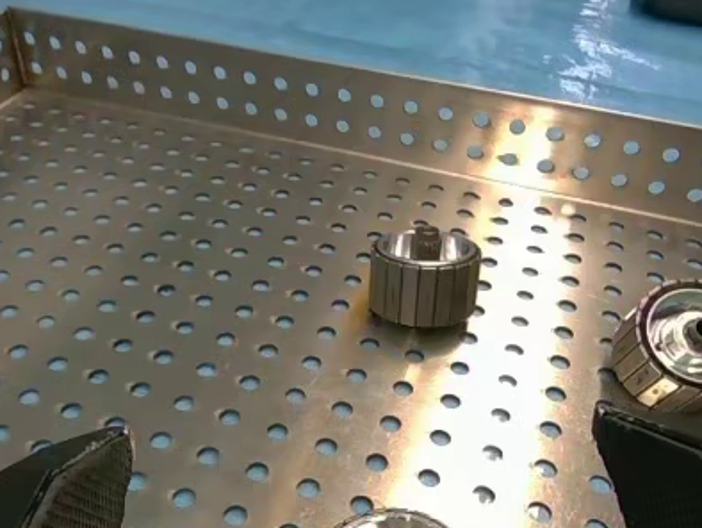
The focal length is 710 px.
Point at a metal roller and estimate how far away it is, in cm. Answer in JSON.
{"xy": [424, 268], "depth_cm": 23.2}
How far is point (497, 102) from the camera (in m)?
0.289
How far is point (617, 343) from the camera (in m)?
0.232
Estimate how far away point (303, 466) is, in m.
0.205
